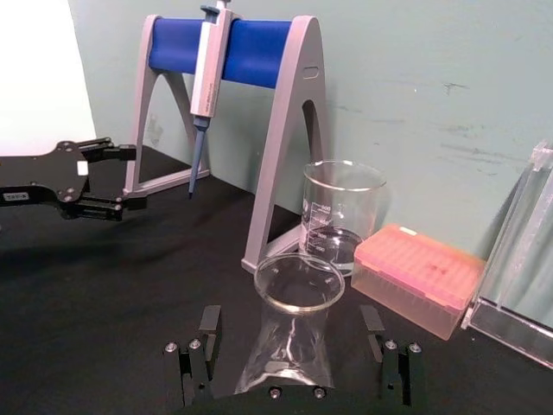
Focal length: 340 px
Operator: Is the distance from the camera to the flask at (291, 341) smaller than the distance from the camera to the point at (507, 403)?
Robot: Yes.
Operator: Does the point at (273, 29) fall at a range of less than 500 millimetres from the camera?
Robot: Yes.
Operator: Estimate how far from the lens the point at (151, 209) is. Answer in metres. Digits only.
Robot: 0.533
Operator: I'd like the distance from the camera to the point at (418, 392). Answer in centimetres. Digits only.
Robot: 12.1
